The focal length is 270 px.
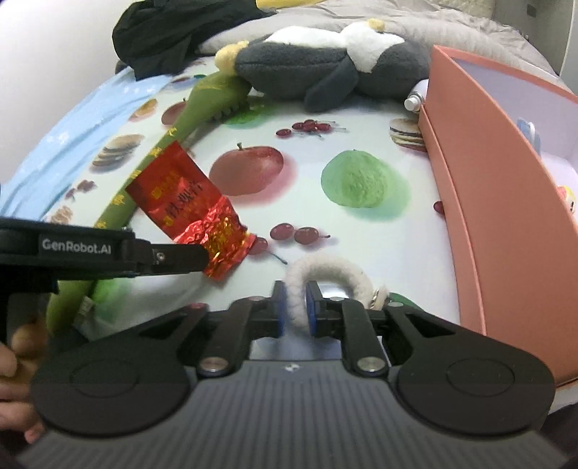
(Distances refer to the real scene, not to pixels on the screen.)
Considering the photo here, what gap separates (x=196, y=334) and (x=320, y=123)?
1.047ft

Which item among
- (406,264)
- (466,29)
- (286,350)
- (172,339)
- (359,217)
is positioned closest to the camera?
(172,339)

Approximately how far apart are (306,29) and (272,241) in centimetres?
32.0

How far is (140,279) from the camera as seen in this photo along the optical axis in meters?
0.21

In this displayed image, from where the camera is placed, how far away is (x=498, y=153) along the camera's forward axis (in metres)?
0.13

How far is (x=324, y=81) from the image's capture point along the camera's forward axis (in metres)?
0.32

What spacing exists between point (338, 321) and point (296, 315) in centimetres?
4.2

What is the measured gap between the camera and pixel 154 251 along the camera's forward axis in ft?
0.45

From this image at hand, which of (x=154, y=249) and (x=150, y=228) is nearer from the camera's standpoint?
(x=154, y=249)

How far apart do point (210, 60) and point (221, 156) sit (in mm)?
450

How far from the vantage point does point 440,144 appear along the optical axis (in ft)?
0.80

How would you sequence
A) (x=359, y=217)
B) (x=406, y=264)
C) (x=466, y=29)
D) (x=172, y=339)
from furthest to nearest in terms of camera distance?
(x=466, y=29), (x=359, y=217), (x=406, y=264), (x=172, y=339)

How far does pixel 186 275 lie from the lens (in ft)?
0.68

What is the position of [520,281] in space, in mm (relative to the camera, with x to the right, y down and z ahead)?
(116, 30, 98)

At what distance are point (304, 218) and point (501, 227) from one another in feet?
0.52

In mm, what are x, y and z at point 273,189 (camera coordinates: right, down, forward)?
(-20, -33, 263)

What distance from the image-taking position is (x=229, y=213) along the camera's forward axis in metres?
0.20

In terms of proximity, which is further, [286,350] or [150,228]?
[150,228]

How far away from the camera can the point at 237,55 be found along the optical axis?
308 millimetres

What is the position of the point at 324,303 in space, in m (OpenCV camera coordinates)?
(0.013, 0.033, 0.105)

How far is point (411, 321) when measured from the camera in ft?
0.27

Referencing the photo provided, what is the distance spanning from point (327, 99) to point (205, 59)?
1.470ft

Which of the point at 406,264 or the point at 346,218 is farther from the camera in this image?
the point at 346,218
